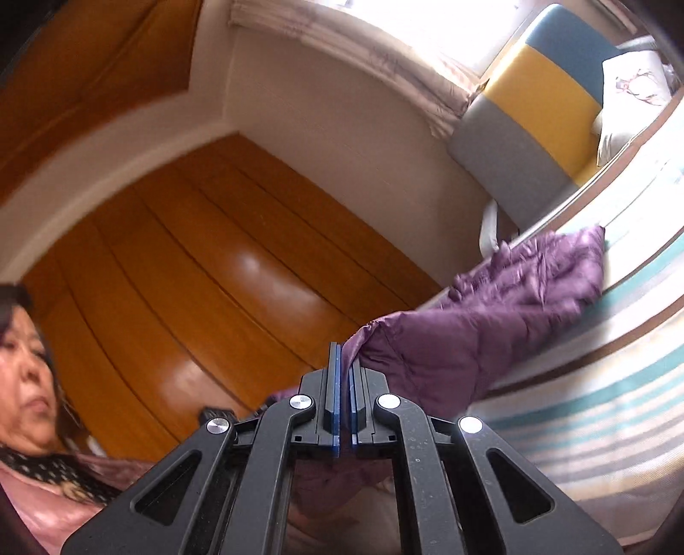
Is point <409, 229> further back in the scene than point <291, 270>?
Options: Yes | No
Yes
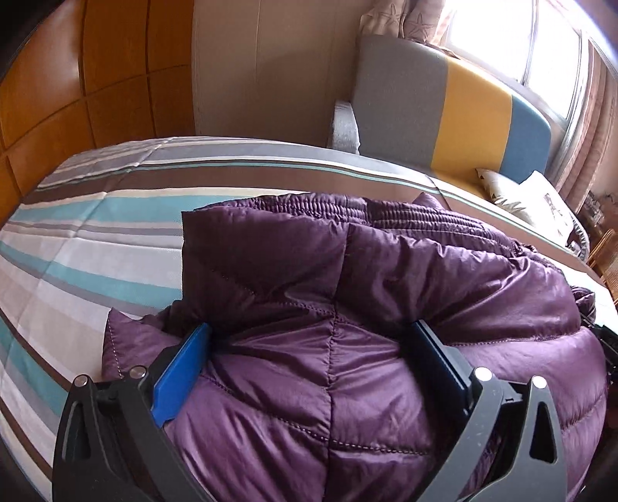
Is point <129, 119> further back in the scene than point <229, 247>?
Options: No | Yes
Yes
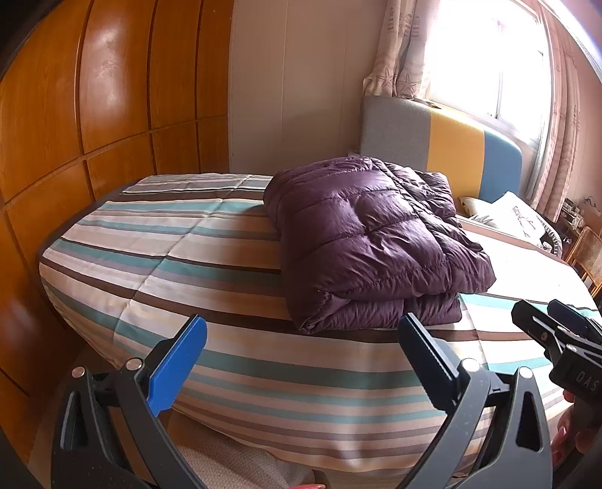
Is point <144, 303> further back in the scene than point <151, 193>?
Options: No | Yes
No
